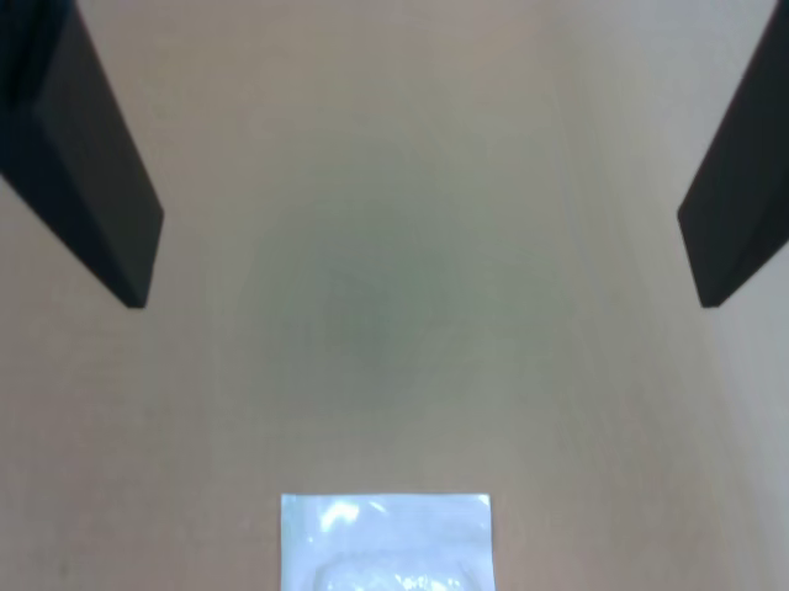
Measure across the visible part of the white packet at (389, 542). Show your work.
True size ≈ 7.0 cm
Endpoints: (281, 542), (491, 542)
Apparent size = 491 − 281 = 210 px
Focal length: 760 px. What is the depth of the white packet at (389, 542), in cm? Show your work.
Distance from the camera = focal length × true size ÷ apparent size = 760 × 7.0 ÷ 210 = 25.3 cm
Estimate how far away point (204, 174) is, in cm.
32.2
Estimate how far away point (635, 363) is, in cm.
29.8
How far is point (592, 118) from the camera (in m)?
0.362
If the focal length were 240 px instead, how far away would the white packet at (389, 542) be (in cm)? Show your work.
Distance from the camera = focal length × true size ÷ apparent size = 240 × 7.0 ÷ 210 = 8.0 cm
